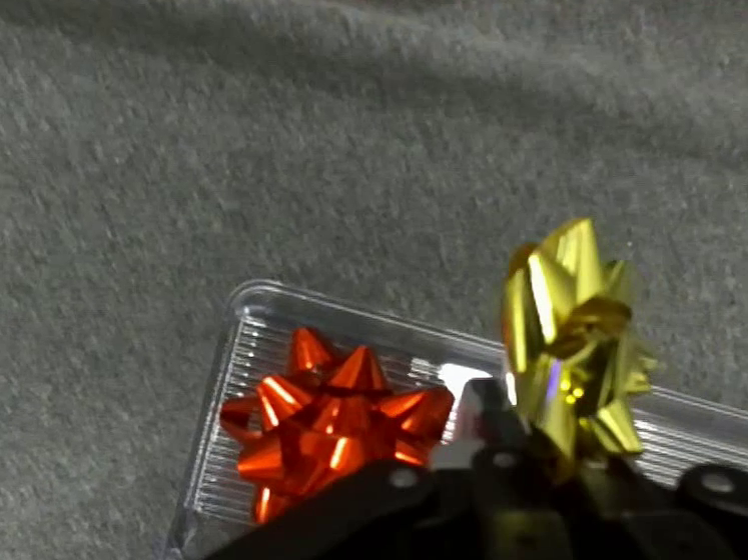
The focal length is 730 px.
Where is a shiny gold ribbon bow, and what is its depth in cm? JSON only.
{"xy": [578, 359], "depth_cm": 13.3}
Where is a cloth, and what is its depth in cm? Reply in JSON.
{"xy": [44, 156], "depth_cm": 20.9}
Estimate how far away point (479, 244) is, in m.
0.227
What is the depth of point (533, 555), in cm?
9.4
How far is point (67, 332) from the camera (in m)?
0.222
